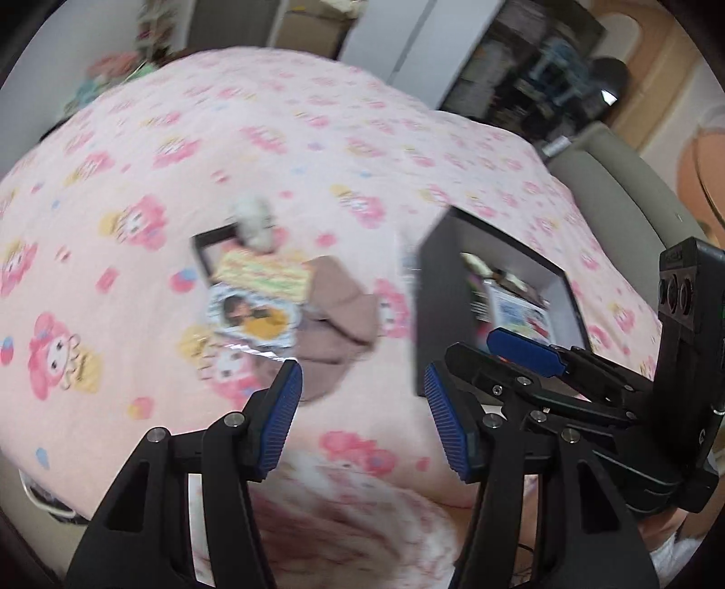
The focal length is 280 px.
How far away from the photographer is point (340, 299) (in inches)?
12.41

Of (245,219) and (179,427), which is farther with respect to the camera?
(245,219)

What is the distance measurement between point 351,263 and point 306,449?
0.24 meters

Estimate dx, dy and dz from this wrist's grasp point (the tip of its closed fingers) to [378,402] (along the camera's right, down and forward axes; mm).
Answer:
(20, 79, 154)

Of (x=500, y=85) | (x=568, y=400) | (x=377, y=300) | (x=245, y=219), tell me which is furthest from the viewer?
(x=500, y=85)

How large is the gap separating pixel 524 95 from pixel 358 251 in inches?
82.78

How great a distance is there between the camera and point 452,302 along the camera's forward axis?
0.973 ft

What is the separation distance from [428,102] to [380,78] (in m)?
0.37

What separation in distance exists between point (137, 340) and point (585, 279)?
0.94 m

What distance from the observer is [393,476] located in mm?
252

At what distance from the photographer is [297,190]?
397 mm

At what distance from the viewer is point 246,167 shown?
36.6 centimetres

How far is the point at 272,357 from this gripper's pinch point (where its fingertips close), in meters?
0.15

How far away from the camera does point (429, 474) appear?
265mm

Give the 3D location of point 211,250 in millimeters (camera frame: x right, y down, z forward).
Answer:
(-178, -54, 297)

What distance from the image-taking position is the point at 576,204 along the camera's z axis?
96.9 centimetres

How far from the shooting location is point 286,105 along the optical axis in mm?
552

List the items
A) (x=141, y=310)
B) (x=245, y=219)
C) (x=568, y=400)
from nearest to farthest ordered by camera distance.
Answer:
(x=568, y=400) < (x=141, y=310) < (x=245, y=219)

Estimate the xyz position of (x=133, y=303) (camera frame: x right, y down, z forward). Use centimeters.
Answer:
(-23.4, 0.7, 21.7)

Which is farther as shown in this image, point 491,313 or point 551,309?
point 551,309

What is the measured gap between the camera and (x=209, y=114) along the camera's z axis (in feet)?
1.26

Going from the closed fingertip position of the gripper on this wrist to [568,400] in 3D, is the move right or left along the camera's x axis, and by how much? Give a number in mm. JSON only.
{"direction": "right", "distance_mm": 90}

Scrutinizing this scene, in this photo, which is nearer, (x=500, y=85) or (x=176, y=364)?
(x=176, y=364)

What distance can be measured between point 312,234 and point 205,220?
14.7 centimetres

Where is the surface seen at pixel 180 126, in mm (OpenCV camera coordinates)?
(-332, -313, 363)

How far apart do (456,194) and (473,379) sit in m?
0.58

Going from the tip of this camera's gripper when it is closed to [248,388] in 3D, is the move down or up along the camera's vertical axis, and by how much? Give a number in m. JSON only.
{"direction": "down", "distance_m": 0.051}
